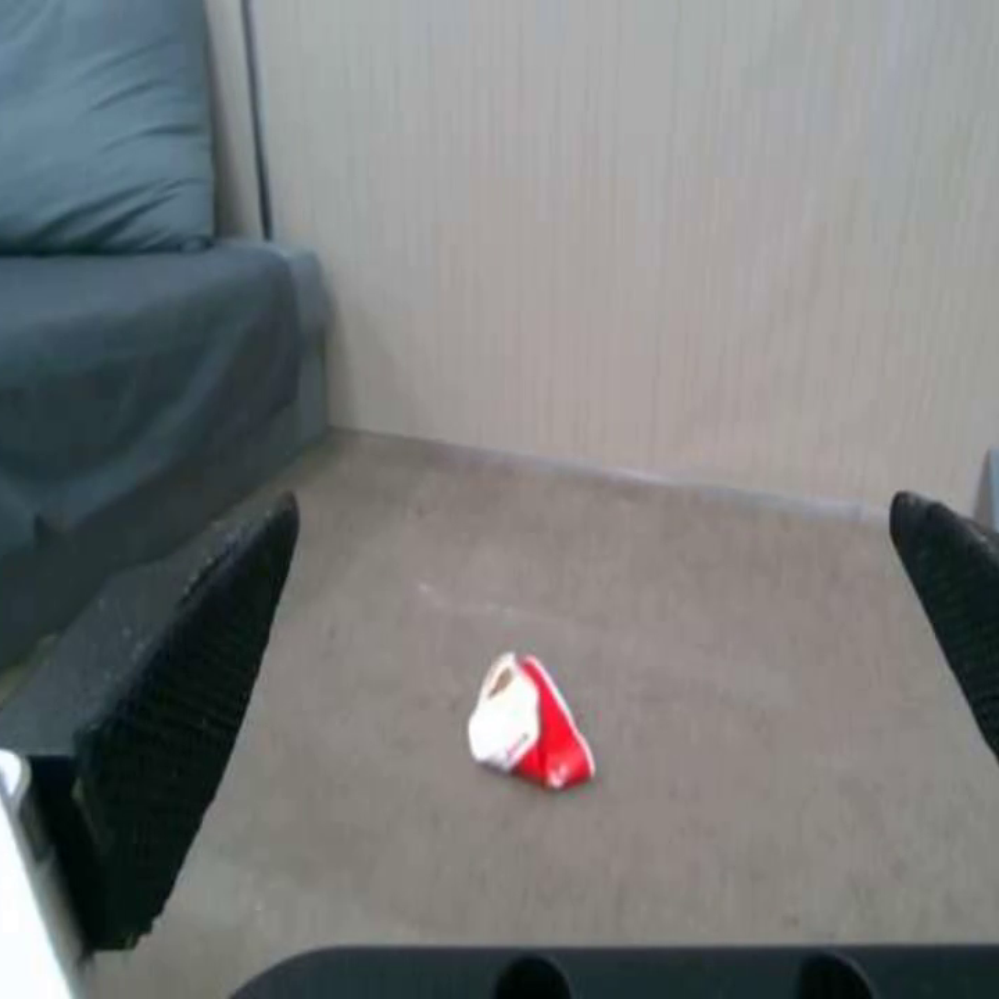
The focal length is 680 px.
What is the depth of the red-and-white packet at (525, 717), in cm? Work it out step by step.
Real span ≈ 12.6 cm
Endpoints: (477, 699), (586, 740)
Span in pixels = √((586 − 477)² + (740 − 699)²) = 116 px
Distance = focal length × real span / span in pixels = 680 × 12.6 / 116 = 73.9 cm
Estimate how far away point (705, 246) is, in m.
1.144
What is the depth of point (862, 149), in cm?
103.1
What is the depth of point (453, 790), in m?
0.693
